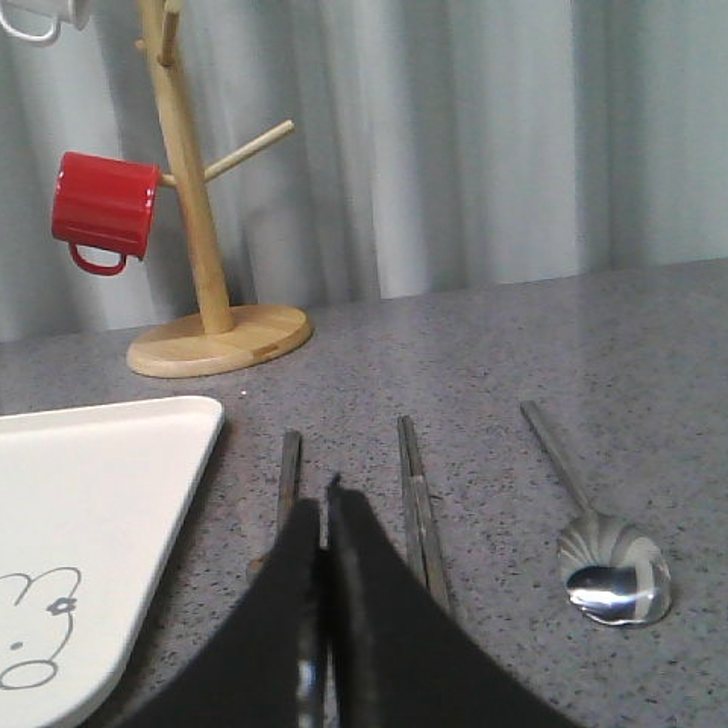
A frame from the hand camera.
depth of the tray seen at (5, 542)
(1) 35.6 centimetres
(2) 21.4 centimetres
(1) 35.6 centimetres
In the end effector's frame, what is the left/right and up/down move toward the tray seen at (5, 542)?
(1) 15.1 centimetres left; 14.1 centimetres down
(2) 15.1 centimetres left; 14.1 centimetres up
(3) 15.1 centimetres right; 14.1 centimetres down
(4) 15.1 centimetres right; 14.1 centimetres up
(1) 15.1 centimetres left; 14.1 centimetres down
